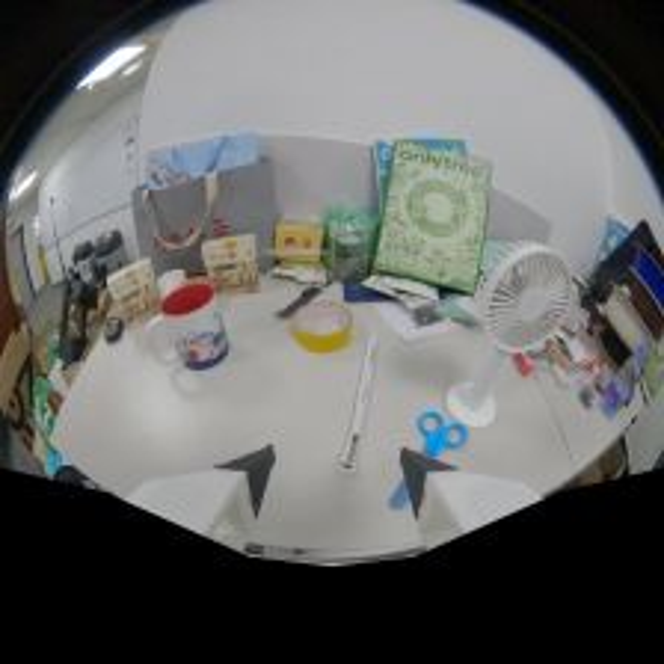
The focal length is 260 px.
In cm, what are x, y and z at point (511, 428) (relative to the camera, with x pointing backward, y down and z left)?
(-25.1, 11.9, -22.5)

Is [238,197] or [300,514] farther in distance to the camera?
[238,197]

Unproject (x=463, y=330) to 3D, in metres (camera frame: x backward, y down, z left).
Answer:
(-0.402, -0.006, -0.225)

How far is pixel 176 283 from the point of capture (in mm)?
407

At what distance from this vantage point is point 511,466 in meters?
0.21

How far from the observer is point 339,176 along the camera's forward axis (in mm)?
494

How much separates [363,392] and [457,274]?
30.5 centimetres

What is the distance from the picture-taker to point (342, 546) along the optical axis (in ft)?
0.54

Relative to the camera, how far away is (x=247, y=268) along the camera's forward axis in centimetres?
43.6

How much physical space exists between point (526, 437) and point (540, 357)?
185 millimetres

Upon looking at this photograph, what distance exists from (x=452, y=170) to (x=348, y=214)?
0.781 feet

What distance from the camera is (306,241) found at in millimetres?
490

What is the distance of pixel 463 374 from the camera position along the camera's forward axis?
326mm

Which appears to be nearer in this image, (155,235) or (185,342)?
(185,342)

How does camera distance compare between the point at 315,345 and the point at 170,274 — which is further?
the point at 170,274

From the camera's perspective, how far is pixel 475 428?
0.26 meters

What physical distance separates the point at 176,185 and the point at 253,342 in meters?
0.33

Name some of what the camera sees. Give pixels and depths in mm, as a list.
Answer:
- white straw [360,404]: 281 mm
- desk fan [523,303]: 181 mm
- white table [134,401]: 268 mm
- green box [431,214]: 424 mm
- mug [191,330]: 280 mm
